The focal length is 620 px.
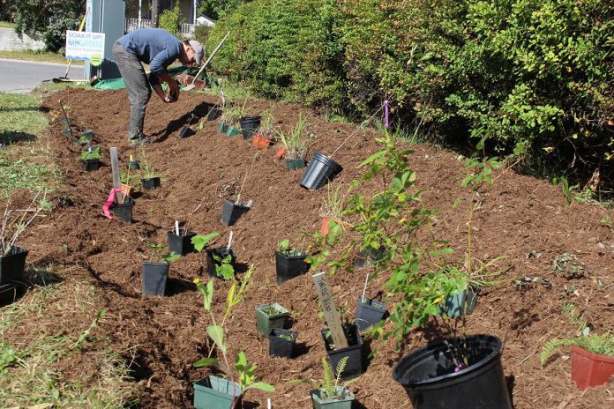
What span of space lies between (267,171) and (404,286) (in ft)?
14.5

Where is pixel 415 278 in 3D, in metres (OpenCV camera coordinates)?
(0.52, 0.35, 2.97)

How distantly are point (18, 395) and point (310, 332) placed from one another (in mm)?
1915

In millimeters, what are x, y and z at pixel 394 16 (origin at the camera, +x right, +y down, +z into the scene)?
(1035, -2221, 7340)

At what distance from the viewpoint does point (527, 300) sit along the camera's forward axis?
3619 mm

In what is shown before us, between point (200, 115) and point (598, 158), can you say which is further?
point (200, 115)

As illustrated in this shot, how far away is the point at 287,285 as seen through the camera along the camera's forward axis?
4930 mm

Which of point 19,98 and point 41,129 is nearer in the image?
point 41,129

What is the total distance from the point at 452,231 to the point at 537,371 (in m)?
1.55

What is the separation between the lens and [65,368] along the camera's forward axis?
3191 mm

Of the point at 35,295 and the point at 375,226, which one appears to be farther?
the point at 35,295

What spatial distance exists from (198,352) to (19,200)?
2.78 metres

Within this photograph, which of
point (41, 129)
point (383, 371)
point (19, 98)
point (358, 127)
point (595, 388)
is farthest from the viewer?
point (19, 98)

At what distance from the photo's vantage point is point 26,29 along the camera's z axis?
3297 centimetres

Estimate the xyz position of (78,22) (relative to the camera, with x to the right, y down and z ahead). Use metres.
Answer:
(-12.06, -9.63, 32.91)

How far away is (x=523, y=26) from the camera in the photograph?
542 cm

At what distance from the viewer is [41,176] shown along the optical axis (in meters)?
6.75

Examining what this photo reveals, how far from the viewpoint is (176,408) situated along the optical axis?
3242 millimetres

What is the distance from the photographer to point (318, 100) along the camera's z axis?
9812 millimetres

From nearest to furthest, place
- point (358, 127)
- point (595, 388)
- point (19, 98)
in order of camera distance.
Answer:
point (595, 388) < point (358, 127) < point (19, 98)

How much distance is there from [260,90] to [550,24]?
8.34 metres

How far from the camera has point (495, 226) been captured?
14.7 feet

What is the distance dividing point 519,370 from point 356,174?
3279 millimetres
